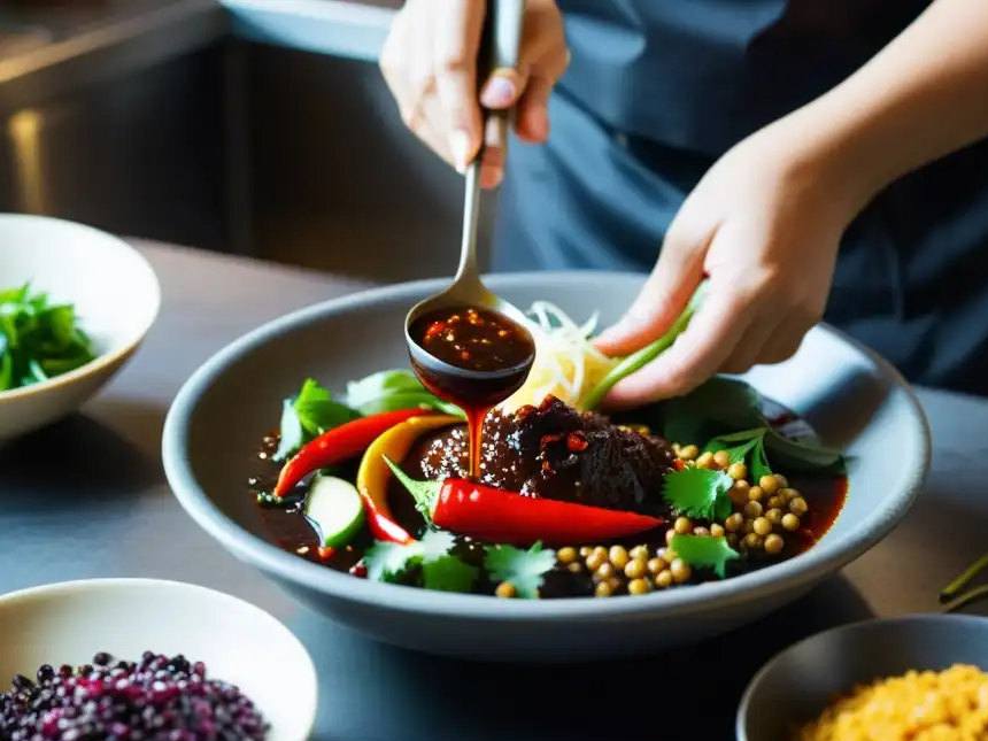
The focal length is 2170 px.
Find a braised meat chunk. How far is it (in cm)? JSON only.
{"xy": [558, 456], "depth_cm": 95.6}
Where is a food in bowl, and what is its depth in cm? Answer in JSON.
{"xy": [542, 483], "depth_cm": 95.1}
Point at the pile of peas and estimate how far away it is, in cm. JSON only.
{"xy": [738, 530], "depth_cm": 94.9}
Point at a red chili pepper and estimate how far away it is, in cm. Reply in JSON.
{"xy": [518, 515], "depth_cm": 93.5}
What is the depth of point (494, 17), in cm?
107.9
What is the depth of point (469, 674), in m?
0.909
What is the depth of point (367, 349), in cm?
109.9
